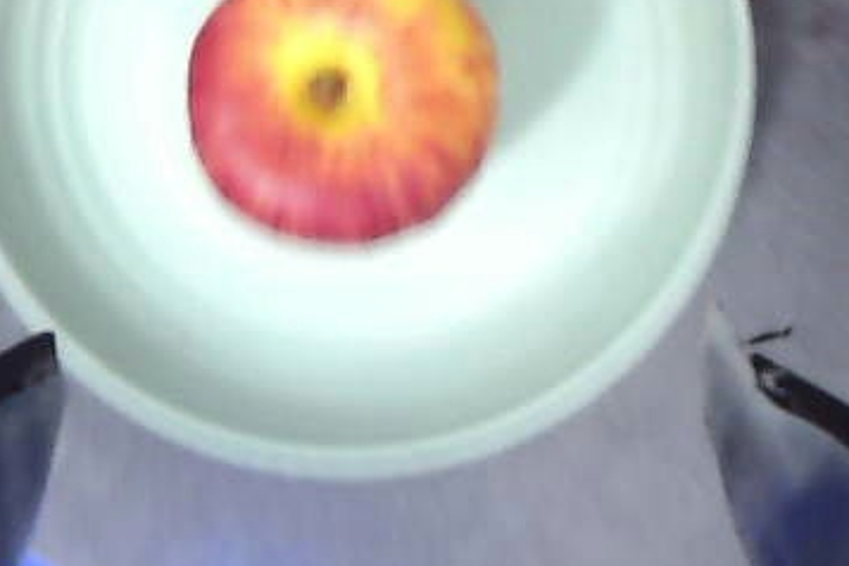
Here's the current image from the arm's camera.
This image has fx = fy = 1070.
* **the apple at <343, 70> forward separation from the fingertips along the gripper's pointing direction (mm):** 98
